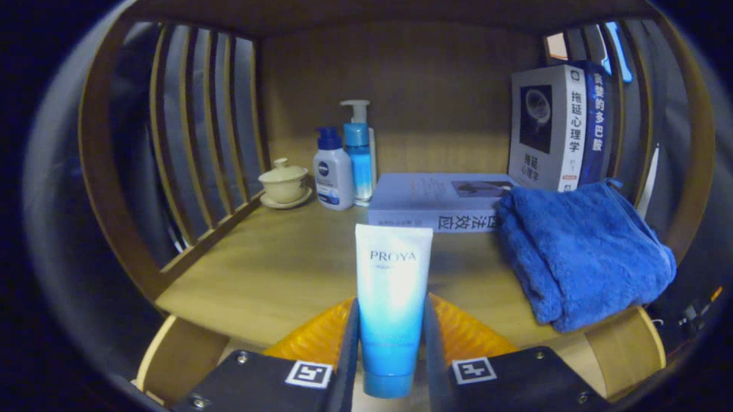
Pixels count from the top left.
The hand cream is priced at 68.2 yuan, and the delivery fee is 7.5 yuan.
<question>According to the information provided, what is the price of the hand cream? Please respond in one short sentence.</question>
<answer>The hand cream is priced at 68.2 yuan.</answer>
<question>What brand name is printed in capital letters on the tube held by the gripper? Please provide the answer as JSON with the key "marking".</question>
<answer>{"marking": "PROYA"}</answer>
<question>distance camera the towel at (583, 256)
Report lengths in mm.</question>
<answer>131</answer>
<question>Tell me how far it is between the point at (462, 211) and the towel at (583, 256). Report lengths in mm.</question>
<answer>167</answer>
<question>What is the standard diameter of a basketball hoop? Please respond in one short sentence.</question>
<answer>A standard basketball hoop is about 18 inches, or roughly 46 centimetres, in diameter.</answer>
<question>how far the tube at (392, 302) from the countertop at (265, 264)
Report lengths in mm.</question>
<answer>197</answer>
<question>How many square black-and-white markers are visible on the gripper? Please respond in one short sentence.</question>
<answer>There are two square markers visible on the gripper.</answer>
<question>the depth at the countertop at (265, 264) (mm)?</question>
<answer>264</answer>
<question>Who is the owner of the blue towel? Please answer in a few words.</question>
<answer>Cannot be determined from the photo.</answer>
